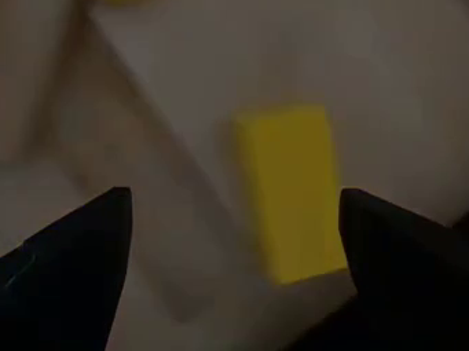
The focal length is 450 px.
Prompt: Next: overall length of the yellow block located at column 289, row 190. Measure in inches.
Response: Approx. 2.4 inches

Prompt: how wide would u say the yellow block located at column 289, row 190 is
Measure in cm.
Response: Approx. 3.2 centimeters

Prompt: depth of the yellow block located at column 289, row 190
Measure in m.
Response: Approx. 0.153 meters

